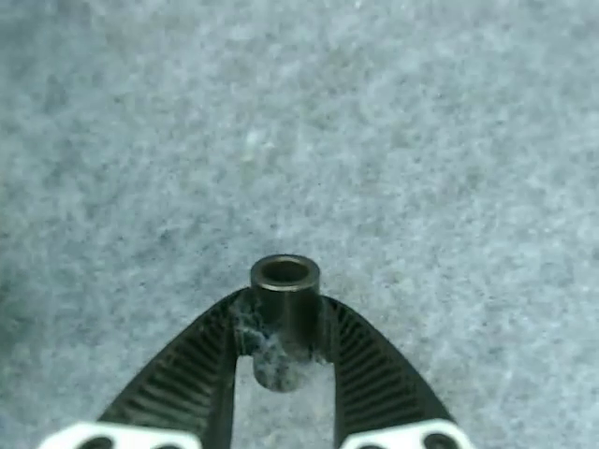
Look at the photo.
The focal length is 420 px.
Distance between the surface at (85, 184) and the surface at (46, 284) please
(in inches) I get 1.5 inches.
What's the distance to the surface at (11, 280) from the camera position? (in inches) Maybe 5.6 inches.
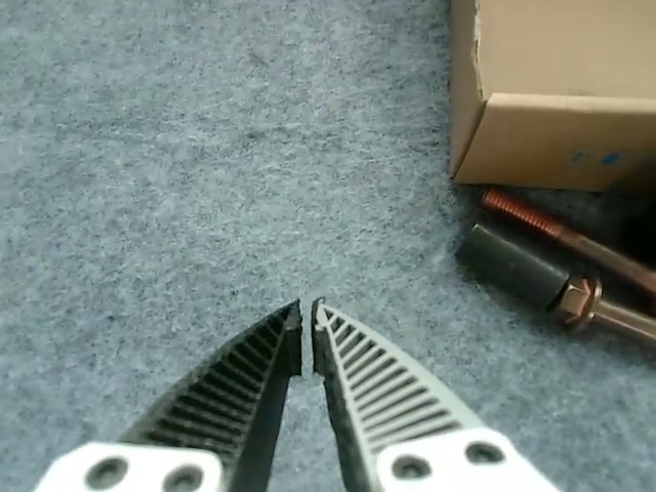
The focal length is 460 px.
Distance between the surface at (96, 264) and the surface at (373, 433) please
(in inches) I get 5.5 inches.
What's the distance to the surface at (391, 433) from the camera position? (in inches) Maybe 3.3 inches.
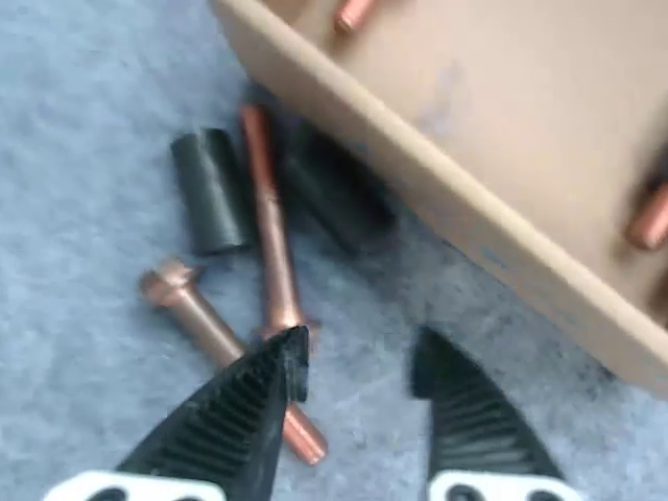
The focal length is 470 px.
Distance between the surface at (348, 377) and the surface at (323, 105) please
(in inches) I get 3.2 inches.
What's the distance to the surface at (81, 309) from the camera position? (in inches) Maybe 5.8 inches.
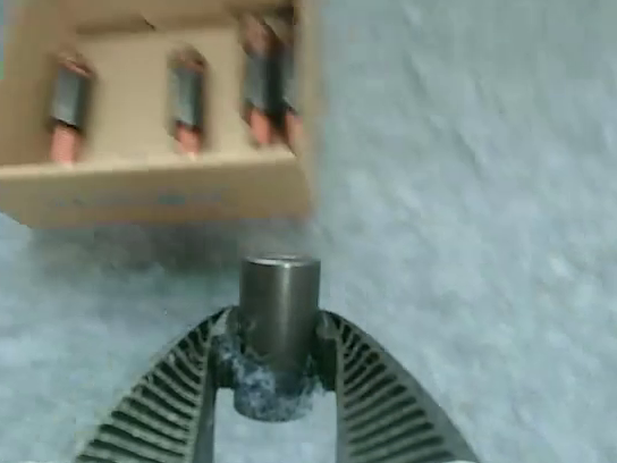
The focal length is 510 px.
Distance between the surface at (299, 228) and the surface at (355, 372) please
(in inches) I get 5.5 inches.
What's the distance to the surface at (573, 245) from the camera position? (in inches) Maybe 8.3 inches.
